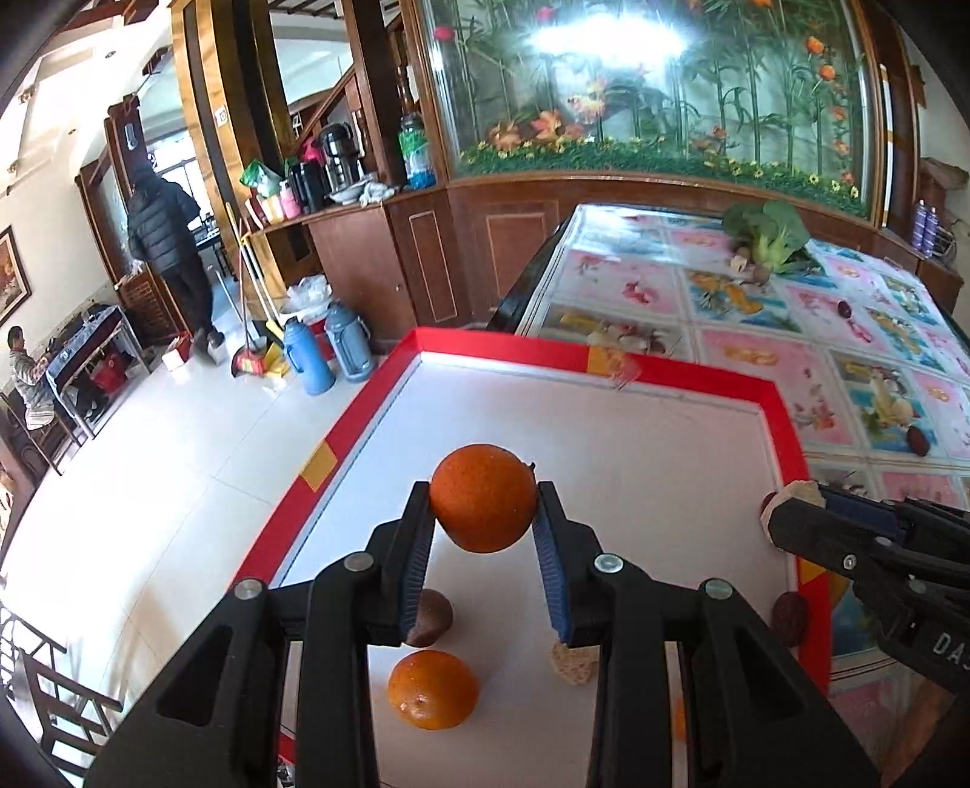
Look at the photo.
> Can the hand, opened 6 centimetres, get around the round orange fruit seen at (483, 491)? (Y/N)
Y
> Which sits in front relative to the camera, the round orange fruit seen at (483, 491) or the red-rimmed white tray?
The round orange fruit
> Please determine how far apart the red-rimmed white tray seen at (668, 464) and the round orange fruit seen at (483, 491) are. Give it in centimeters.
Roughly 13.6 centimetres
